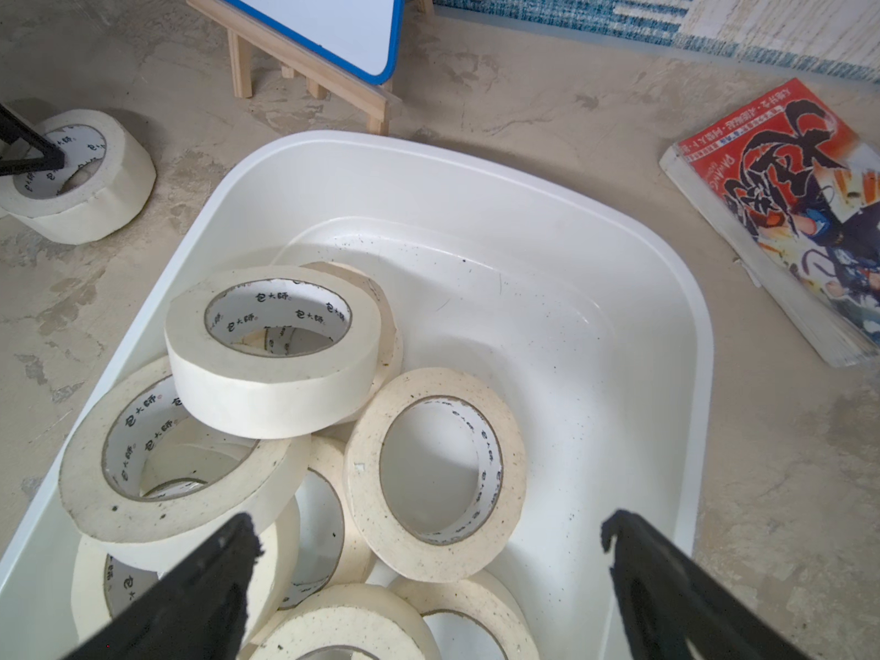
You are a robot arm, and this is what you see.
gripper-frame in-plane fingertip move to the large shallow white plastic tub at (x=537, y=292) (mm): right by 85, down by 29
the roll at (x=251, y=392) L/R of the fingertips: left
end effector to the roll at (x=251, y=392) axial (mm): 84
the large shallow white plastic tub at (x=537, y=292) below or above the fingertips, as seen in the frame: above
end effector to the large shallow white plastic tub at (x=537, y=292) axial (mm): 232
